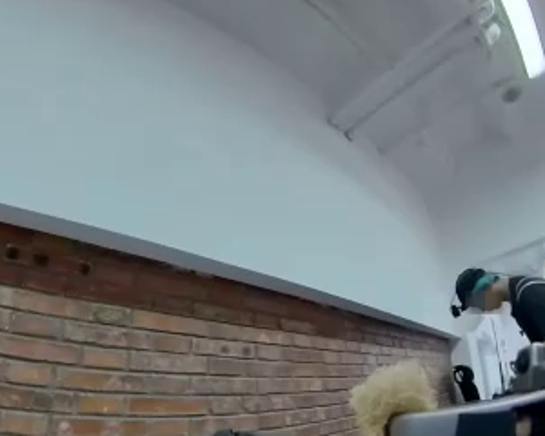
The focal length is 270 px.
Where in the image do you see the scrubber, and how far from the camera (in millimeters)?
(393, 407), 140 millimeters

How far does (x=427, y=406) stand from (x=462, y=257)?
130.09 inches

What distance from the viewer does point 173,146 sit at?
916 mm

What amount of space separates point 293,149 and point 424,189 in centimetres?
250.1

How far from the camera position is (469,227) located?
285.3cm

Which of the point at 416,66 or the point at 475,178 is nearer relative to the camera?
the point at 416,66

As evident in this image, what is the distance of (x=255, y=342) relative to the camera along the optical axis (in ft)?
2.913

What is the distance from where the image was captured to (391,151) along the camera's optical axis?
112.45 inches

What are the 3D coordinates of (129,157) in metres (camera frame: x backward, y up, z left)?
(-0.771, 0.198, 0.412)

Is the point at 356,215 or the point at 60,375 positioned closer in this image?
the point at 60,375

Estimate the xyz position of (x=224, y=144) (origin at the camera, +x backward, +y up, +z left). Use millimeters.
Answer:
(-1107, 296, 184)

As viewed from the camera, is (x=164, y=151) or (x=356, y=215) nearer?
(x=164, y=151)

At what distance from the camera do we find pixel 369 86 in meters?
2.006

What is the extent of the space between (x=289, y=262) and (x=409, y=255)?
138.7cm

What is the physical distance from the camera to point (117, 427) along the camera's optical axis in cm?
46.9

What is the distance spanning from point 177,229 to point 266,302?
0.468 m

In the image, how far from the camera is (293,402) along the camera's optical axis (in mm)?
864

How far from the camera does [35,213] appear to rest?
1.687ft
